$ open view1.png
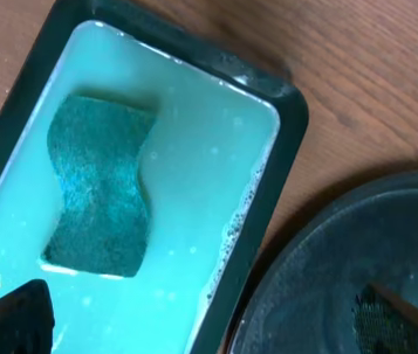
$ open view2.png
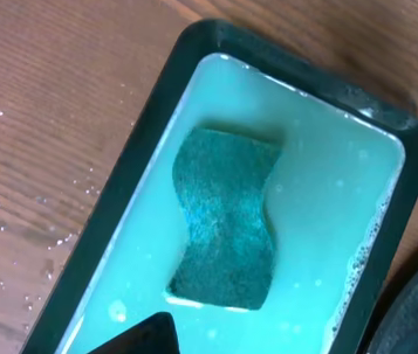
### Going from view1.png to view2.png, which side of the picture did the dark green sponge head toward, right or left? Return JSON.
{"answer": "right"}

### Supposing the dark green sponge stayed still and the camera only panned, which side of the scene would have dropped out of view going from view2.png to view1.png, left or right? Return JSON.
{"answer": "left"}

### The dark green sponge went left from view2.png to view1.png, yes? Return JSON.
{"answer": "yes"}

